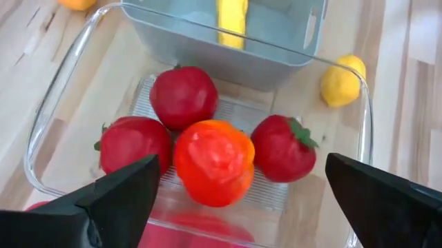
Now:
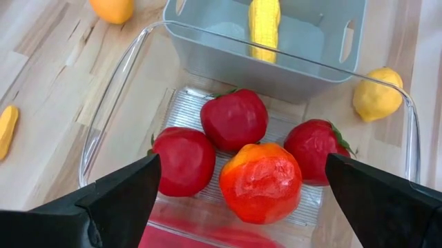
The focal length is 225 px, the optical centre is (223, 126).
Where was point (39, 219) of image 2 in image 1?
on the gripper
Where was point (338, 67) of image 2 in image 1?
[299, 51]
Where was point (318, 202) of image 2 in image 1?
[285, 187]
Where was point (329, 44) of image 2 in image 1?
[296, 31]
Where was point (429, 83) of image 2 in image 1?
[392, 70]
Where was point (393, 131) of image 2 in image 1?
[359, 116]
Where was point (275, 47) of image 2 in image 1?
[240, 32]
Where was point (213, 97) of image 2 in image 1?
hidden
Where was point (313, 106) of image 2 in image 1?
[282, 92]
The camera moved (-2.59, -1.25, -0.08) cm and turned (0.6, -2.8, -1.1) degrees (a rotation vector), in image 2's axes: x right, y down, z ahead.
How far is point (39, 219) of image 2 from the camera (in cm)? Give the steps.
Same point in image 1: it moves with the camera, so can't triangulate
Depth by eye: about 4.5 cm
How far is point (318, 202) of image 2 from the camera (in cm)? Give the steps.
Same point in image 1: (285, 187)
Lens distortion: small
With the camera's turn undone = (285, 187) rotated by (-0.6, 2.8, 1.1) degrees = (296, 192)
Shift in x = 296 - 318 = -22 px
Pixels from centre = 296 - 223 = 73 px
Depth = (focal length * move right - pixels from centre * move ahead) / shift = (225 * (-2.59) - 73 * (-0.08)) / (-22) = (-582.75 - (-5.84)) / (-22) = -576.91 / (-22) = 26.2 cm
